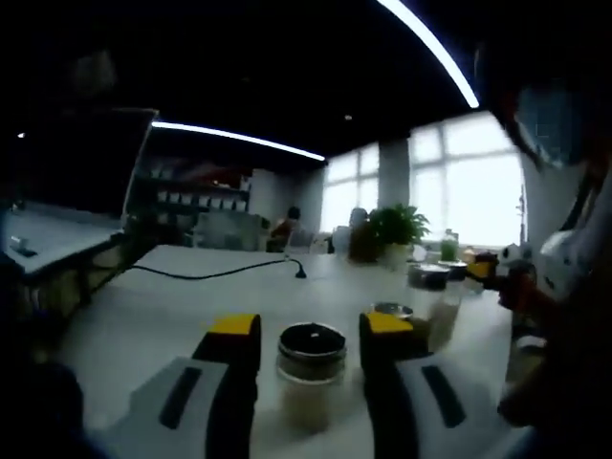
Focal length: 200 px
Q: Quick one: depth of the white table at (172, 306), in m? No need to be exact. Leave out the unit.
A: 0.26
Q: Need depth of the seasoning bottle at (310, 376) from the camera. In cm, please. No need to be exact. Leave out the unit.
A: 9
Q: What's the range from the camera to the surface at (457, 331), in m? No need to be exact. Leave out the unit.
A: 0.25
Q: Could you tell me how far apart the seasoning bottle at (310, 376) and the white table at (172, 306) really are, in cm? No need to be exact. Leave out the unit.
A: 30
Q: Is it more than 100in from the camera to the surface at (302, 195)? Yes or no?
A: yes
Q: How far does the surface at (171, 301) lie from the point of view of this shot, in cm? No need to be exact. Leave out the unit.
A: 28
